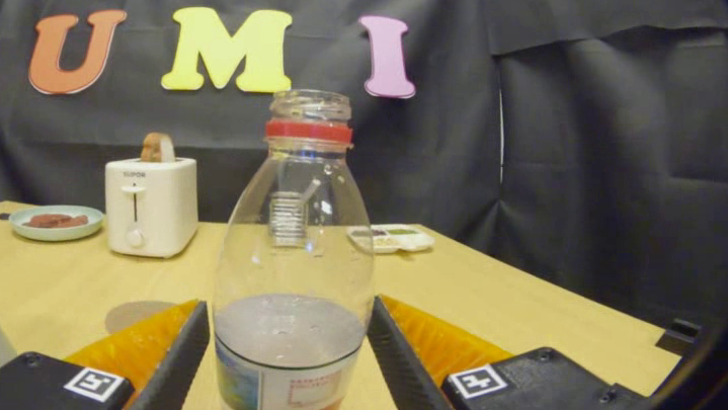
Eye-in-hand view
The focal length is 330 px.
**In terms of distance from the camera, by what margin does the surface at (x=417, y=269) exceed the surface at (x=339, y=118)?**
0.388 m

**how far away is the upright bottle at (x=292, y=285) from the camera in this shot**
0.108 m

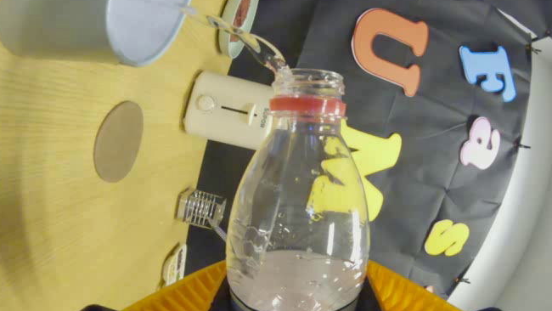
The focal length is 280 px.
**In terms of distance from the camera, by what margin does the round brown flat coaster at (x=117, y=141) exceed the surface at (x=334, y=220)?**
0.179 m

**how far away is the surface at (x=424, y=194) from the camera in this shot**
0.978 m

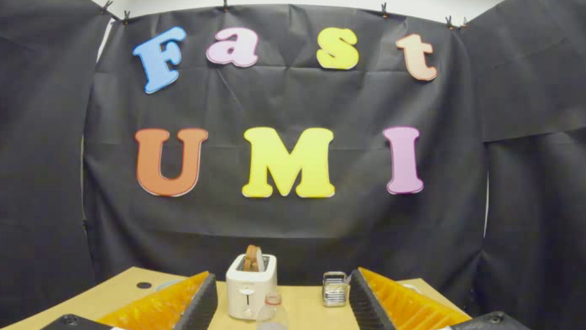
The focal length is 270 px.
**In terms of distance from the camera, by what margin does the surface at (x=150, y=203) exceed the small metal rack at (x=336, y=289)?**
0.263 m

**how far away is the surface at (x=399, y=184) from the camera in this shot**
1.031 m

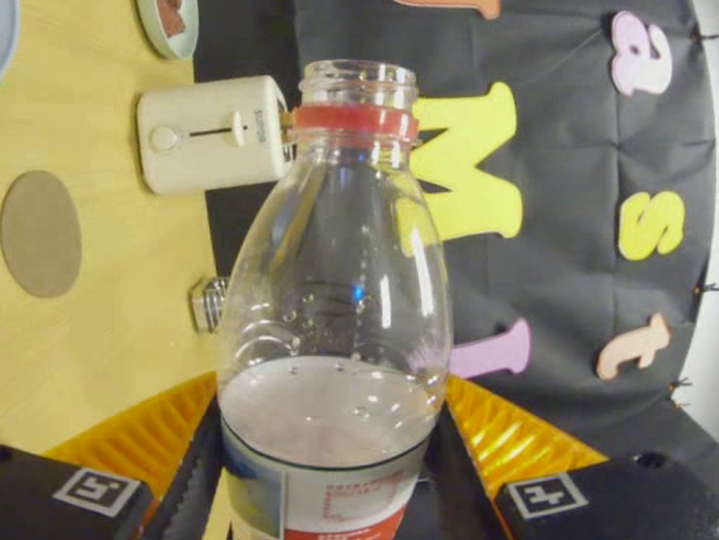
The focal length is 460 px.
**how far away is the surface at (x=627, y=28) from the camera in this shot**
0.840 m

